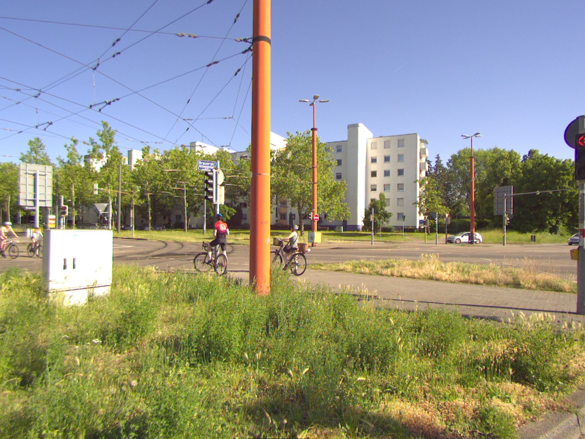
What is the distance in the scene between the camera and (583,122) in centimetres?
690

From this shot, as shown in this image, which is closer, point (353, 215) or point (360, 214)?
point (360, 214)

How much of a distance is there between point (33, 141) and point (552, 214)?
275 ft

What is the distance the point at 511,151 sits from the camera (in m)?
77.3

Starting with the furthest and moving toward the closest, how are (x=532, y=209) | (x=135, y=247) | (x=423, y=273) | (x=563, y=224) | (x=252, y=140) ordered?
(x=563, y=224), (x=532, y=209), (x=135, y=247), (x=423, y=273), (x=252, y=140)

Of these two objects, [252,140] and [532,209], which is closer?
[252,140]

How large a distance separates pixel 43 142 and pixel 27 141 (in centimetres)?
233

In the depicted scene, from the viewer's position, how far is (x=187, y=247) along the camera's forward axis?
85.7 ft

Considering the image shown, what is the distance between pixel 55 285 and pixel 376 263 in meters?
9.62

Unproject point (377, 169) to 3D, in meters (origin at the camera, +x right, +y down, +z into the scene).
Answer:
(17.20, -9.76, 73.44)

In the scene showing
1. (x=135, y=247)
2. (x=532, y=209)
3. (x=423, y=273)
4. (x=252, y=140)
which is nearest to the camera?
(x=252, y=140)

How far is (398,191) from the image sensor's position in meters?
71.5

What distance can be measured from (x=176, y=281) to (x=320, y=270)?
5.80 metres

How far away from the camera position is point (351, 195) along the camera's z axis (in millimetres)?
71353

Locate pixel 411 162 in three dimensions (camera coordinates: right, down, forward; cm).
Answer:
(2303, -1053, 7054)

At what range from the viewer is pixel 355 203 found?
233 feet

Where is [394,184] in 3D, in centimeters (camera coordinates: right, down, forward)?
(2005, -663, 7192)

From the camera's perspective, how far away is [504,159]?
76.5m

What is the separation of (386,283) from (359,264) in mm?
3743

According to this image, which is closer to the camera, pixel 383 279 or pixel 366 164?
pixel 383 279

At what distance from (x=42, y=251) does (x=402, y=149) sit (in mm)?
71340

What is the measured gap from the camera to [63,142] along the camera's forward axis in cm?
4910

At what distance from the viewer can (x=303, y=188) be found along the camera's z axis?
51382mm
